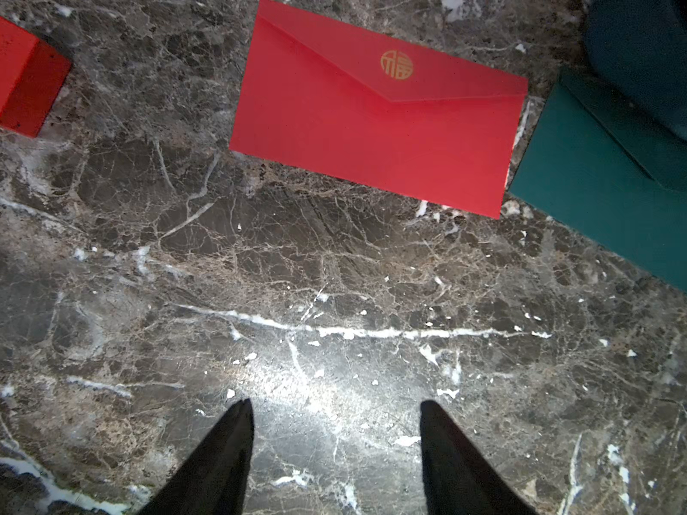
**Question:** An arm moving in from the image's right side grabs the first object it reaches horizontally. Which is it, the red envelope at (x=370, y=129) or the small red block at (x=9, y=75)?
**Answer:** The red envelope.

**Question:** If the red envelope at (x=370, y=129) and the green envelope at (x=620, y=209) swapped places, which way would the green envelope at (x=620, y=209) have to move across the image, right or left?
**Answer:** Left.

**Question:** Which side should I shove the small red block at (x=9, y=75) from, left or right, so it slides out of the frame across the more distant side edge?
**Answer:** Left.

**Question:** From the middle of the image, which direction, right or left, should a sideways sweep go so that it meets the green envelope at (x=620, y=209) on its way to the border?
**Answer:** Right.

